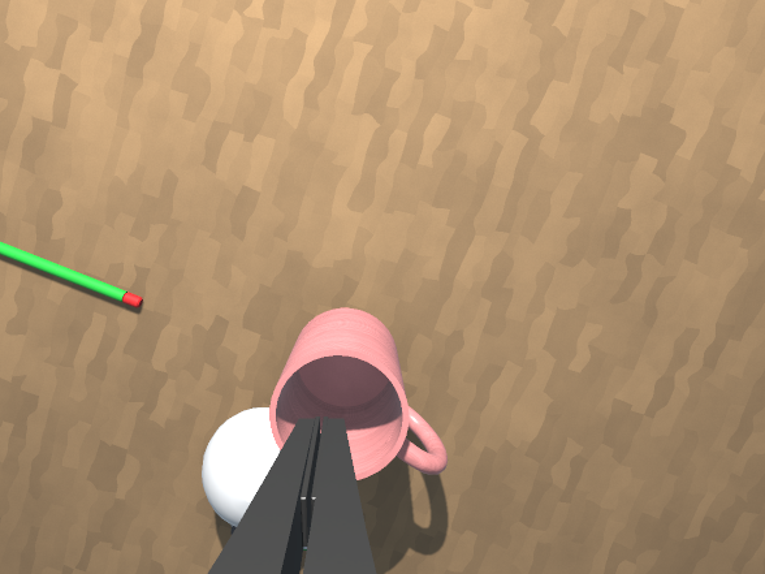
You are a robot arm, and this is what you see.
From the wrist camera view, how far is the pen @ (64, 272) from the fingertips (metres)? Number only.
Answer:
0.265
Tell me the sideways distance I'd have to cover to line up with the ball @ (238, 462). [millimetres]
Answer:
left 55
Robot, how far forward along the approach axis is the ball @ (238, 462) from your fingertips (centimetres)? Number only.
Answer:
14.3
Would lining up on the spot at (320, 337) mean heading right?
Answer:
No
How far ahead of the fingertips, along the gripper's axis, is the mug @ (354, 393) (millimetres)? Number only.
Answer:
201
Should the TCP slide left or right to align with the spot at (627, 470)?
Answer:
right
